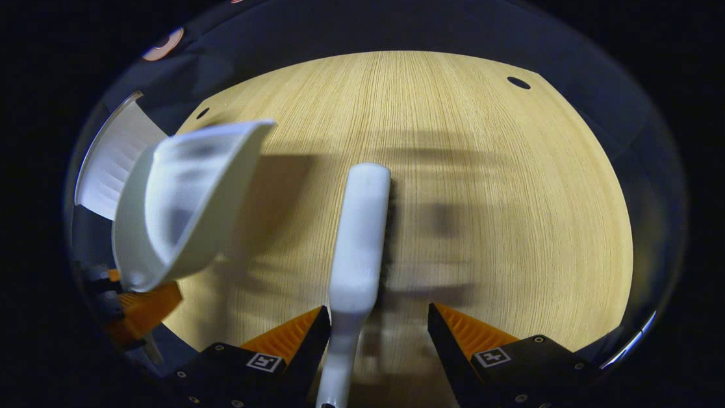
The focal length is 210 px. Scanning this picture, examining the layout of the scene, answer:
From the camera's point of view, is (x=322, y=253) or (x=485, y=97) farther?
(x=485, y=97)

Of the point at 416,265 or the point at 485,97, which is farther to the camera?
the point at 485,97

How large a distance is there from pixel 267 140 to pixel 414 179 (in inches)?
8.82

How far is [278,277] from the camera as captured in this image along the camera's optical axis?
184 mm

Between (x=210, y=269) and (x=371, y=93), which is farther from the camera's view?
(x=371, y=93)

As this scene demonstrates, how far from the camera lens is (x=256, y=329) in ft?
0.534

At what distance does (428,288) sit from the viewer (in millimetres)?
155

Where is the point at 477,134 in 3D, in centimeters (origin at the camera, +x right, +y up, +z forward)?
(13.8, 9.9, 21.3)

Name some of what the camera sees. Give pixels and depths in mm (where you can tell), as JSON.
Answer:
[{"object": "wooden desktop", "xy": [473, 175], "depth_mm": 192}, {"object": "bin", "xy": [107, 169]}]

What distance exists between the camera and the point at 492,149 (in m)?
0.201

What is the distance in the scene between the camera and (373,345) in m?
0.141

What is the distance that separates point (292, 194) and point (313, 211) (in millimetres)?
37

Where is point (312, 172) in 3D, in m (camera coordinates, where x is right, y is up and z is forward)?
(-0.056, 0.041, 0.229)

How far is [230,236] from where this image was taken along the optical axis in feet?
0.704

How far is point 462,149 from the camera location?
0.679 feet

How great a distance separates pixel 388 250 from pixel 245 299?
0.551 ft

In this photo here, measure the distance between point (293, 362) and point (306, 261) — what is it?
0.122m

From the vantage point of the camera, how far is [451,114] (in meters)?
0.233
